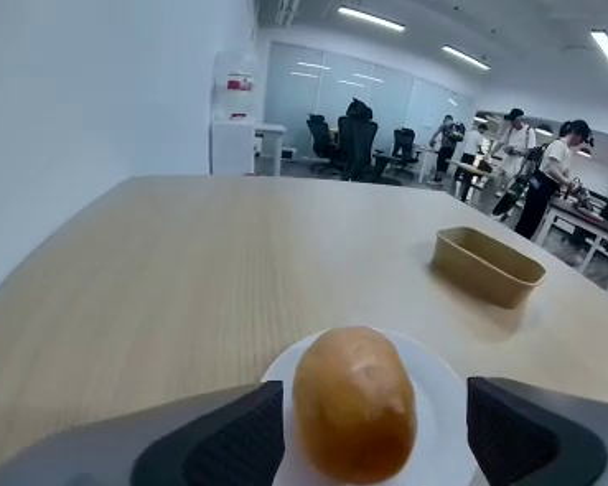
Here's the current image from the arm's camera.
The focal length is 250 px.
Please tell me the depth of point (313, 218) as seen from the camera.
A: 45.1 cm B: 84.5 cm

A

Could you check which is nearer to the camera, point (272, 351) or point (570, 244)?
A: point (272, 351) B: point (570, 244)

A

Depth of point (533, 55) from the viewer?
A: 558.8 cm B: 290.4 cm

B

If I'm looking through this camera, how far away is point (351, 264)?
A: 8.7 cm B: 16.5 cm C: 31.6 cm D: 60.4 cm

C

